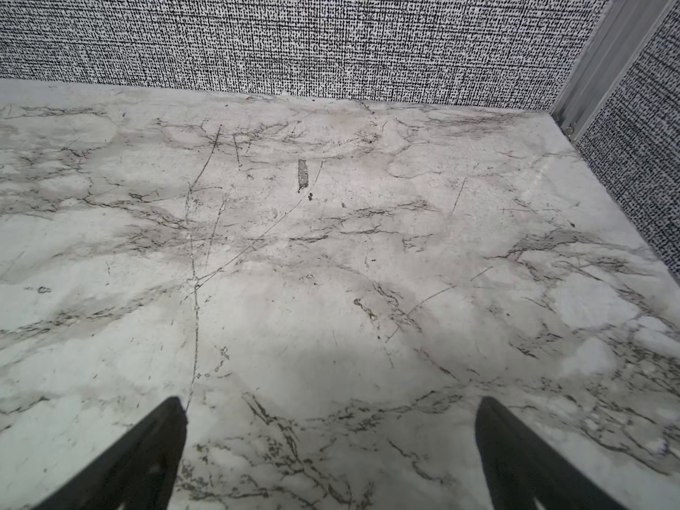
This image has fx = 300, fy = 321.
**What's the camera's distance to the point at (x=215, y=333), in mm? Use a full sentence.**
Seen from the camera, the point at (x=215, y=333) lies at a depth of 183mm.

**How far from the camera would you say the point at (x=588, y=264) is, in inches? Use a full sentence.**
The point at (x=588, y=264) appears at a camera distance of 9in.

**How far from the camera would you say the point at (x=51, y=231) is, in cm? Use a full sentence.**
The camera sees the point at (x=51, y=231) at a depth of 22cm.

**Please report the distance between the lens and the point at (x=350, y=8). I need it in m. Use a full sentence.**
The distance between the lens and the point at (x=350, y=8) is 0.34m.

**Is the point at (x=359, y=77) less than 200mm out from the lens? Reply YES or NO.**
NO

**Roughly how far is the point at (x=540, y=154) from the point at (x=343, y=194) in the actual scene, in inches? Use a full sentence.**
Taking depth into account, the point at (x=540, y=154) and the point at (x=343, y=194) are 9in apart.

